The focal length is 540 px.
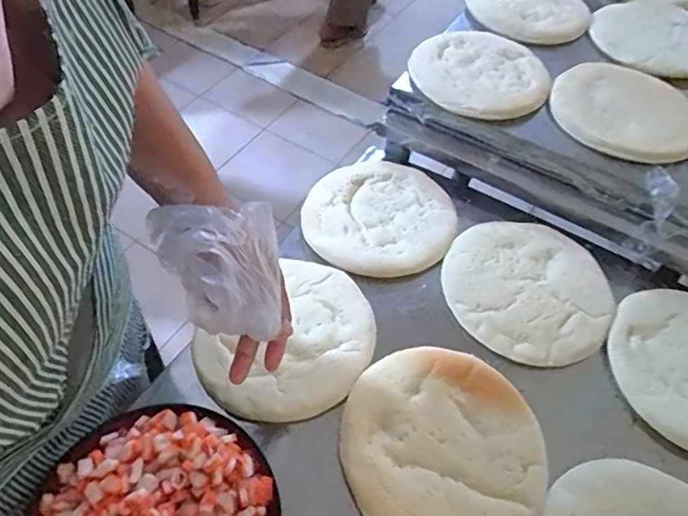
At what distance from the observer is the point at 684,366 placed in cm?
62.0

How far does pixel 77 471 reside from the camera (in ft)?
1.615

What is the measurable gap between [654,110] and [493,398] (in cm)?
48.4

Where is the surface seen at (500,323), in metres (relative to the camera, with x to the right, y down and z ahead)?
(0.178, 0.074, 0.629)

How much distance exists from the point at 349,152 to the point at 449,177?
1.027m

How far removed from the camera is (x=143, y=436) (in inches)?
20.14

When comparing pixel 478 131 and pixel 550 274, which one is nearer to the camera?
pixel 550 274

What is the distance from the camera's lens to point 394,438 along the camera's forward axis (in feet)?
1.770

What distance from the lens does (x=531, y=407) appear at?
583 millimetres

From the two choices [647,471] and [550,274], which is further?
[550,274]

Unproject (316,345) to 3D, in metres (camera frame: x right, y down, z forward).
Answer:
(-0.031, 0.095, 0.597)

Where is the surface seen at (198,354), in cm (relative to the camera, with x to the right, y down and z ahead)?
(-15.8, 10.5, 58.9)

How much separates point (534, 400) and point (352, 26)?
6.317ft

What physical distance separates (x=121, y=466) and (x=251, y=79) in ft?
5.811

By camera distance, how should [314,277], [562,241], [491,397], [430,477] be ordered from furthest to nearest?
[562,241], [314,277], [491,397], [430,477]

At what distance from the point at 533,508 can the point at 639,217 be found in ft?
1.293

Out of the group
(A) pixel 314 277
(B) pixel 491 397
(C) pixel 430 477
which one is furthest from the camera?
(A) pixel 314 277

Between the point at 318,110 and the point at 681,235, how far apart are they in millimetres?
1397

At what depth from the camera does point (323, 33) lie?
2242 mm

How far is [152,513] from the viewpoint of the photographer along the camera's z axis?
47.3cm

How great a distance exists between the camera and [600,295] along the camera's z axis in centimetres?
65.8

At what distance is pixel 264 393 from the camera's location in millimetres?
559

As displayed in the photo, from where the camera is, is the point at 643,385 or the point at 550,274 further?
the point at 550,274
